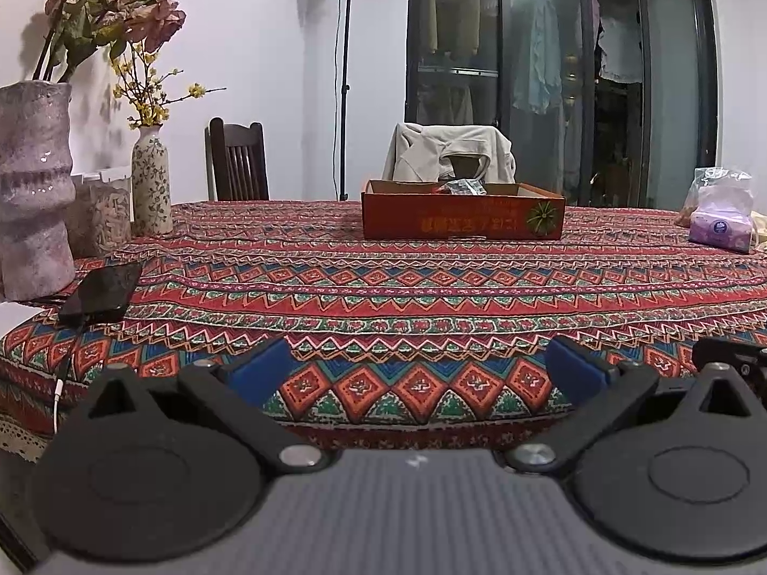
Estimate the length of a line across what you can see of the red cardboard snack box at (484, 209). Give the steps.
Physical size ≈ 32.2 cm
Opposite edges: (362, 209), (564, 210)
Size in the image = sqrt((564 - 362)^2 + (210 - 209)^2) = 202 px
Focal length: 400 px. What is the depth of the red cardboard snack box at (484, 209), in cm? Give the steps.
Distance from the camera = focal length * physical size / size in the image = 400 * 32.2 / 202 = 63.8 cm
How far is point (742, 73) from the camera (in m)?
2.136
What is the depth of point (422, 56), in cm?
228.1
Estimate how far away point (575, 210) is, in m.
0.946
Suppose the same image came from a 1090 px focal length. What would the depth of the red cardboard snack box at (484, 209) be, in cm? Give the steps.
Distance from the camera = focal length * physical size / size in the image = 1090 * 32.2 / 202 = 173.8 cm
